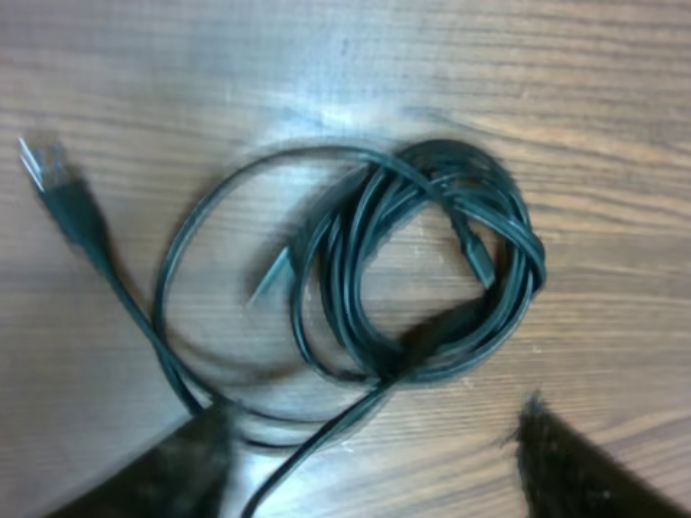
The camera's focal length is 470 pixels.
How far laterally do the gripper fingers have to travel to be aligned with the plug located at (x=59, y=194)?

Left by 0.119 meters.

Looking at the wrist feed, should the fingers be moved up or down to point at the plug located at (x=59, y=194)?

Up.

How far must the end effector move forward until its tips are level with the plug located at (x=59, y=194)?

0.094 meters.

